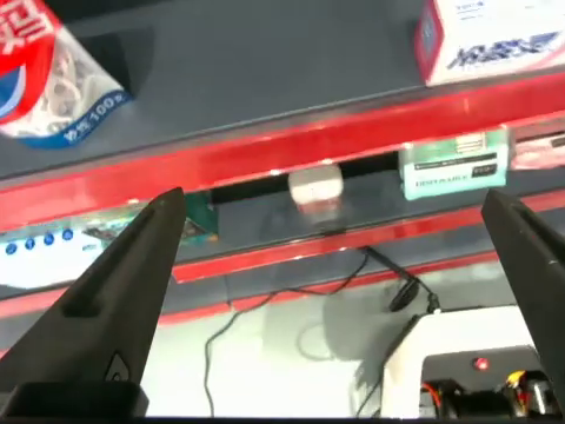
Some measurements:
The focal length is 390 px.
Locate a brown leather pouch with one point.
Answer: I don't see a brown leather pouch.
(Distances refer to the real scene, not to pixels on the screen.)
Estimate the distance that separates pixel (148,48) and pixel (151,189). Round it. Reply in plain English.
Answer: Estimated: 12 centimeters.
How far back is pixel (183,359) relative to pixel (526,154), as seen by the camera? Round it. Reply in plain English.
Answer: Close to 51 centimeters.
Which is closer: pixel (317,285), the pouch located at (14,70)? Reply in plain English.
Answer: Closer: the pouch located at (14,70)
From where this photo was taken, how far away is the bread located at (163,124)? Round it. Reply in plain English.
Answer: I don't see the bread anywhere in the frame.
